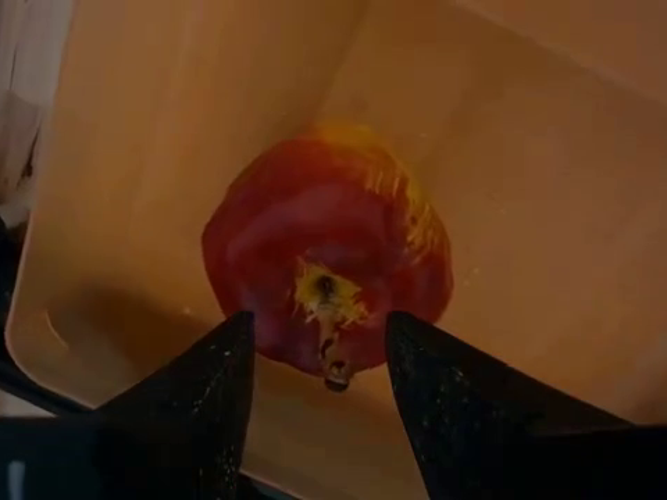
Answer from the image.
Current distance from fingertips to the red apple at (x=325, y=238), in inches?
approx. 0.9 inches
